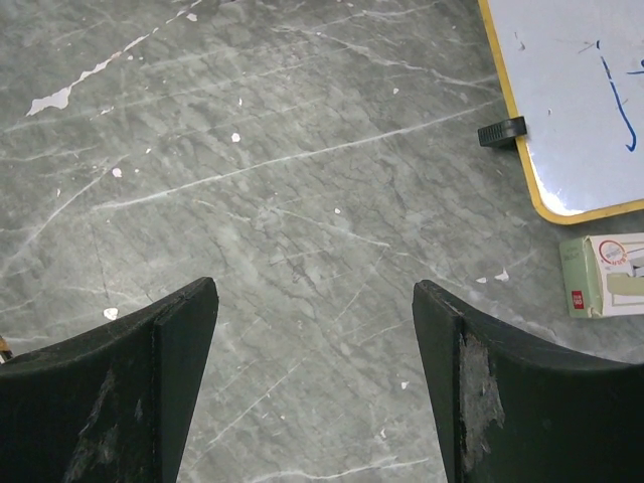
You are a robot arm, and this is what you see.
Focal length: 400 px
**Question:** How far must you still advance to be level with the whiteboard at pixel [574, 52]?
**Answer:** 18.3 centimeters.

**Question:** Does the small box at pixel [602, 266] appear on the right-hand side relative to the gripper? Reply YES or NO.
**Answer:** YES

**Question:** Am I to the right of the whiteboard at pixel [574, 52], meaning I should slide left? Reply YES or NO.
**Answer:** NO

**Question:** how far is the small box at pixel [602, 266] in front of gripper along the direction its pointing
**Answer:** About 6.6 centimeters.

